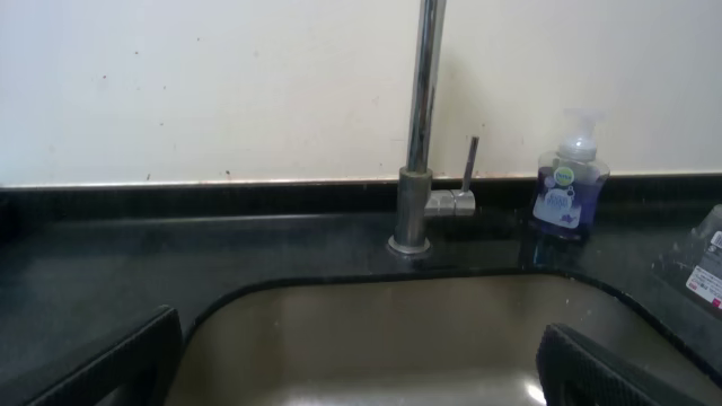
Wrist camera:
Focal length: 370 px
I want to add a text label beside the faucet on its side facing the gripper. Should it go to the right or left of the faucet?
Answer: left
If the soap bottle at (572,174) tows the faucet behind it, which way is the pair heading in the image, right or left?
Answer: right
